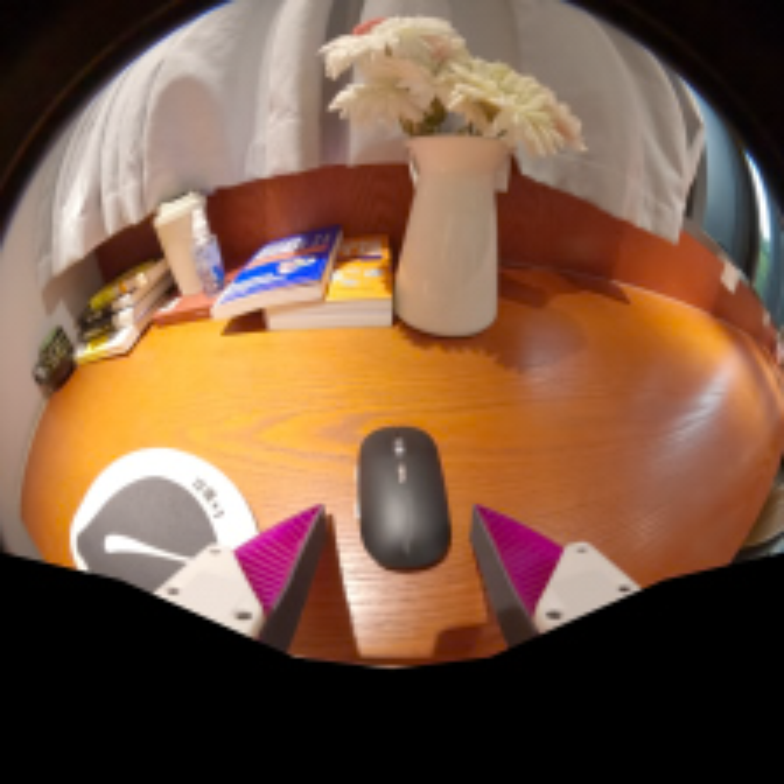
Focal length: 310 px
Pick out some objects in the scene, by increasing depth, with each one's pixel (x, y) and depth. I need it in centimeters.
- black computer mouse: [400, 474]; 19.3 cm
- white vase: [446, 274]; 29.5 cm
- small spray bottle: [208, 253]; 33.2 cm
- yellow book: [358, 292]; 33.7 cm
- blue book: [299, 267]; 34.5 cm

